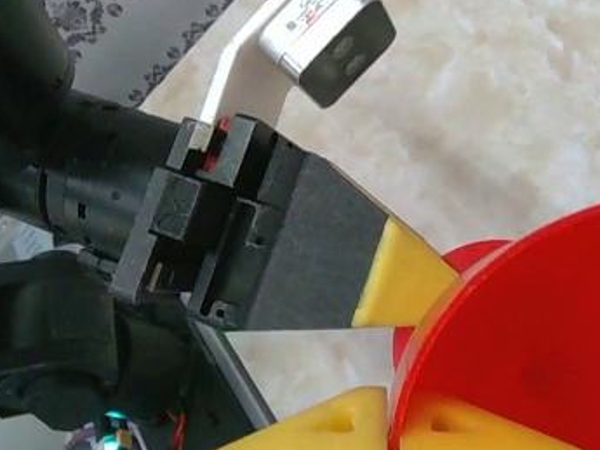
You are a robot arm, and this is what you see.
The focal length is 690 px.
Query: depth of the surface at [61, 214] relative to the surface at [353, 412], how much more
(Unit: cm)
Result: Something like 17.4 cm.
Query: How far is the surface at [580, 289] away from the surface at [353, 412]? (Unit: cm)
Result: I'd say 5.2 cm.
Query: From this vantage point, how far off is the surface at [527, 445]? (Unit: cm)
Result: The camera is 7.3 cm from the surface at [527, 445].
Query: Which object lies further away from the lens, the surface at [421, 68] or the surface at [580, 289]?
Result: the surface at [421, 68]
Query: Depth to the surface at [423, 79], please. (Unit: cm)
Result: It's roughly 46.8 cm from the lens.
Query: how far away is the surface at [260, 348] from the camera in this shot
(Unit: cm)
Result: It's about 47.3 cm away.
